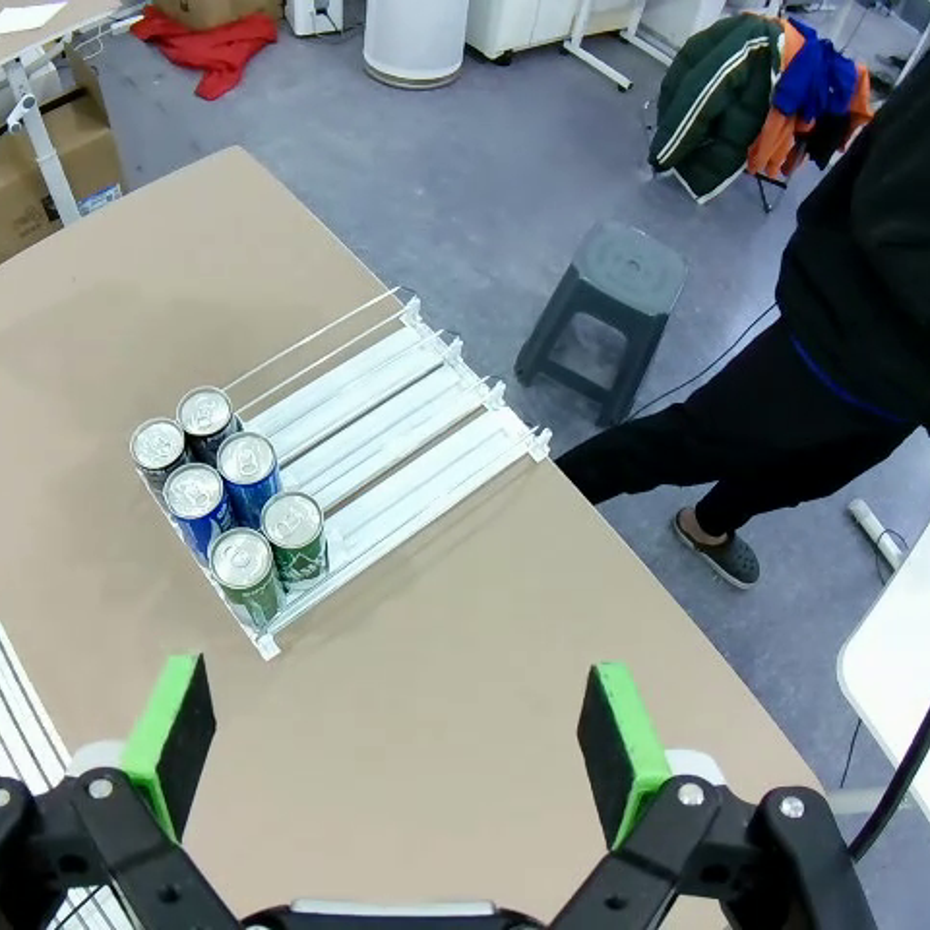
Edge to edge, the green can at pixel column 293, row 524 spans 4.3 centimeters.
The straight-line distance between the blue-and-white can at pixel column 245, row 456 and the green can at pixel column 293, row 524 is 7.6 centimeters.
